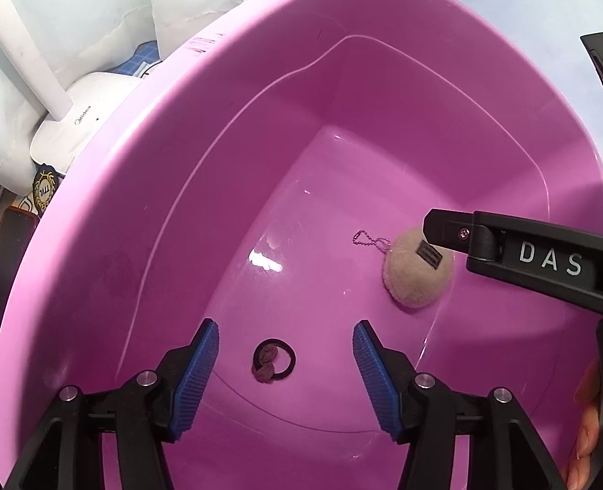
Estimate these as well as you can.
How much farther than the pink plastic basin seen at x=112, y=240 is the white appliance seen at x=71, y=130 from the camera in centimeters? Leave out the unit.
15.0

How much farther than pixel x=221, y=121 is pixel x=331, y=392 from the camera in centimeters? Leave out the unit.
13.1

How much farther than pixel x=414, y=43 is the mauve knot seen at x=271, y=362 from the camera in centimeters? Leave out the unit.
6.2

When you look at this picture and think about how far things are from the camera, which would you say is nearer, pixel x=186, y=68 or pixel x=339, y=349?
pixel x=186, y=68

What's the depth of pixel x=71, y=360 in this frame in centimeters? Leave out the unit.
6.2

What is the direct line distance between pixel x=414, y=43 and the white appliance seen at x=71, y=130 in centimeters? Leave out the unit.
34.5

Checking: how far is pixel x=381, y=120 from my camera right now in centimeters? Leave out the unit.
24.4

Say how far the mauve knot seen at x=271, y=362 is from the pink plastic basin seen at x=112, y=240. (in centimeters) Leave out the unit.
18.6

